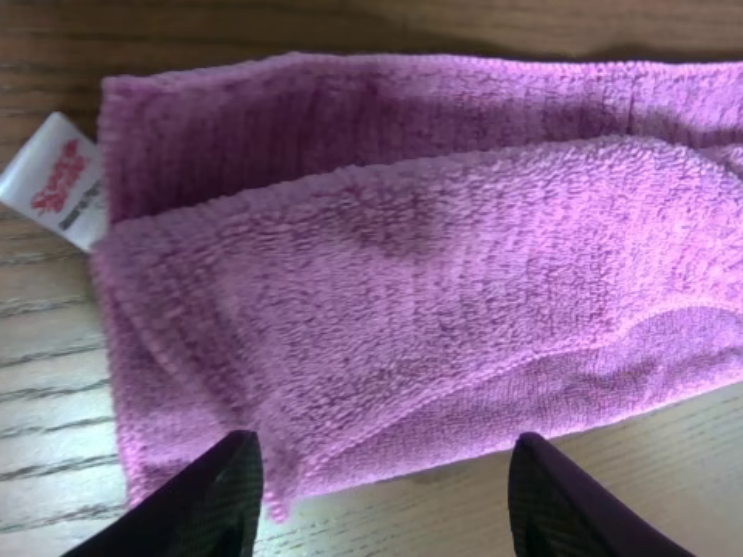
the white tag @ column 48, row 183 forward offset from the jaw tips along the approach axis (m):
0.04
the white tag @ column 48, row 183 L/R of the gripper:
left
jaw tips to the purple cloth @ column 448, row 252 forward along the gripper's pointing direction (m):
0.05
the purple cloth @ column 448, row 252 side-to-side offset from the gripper axis (m):
0.02 right
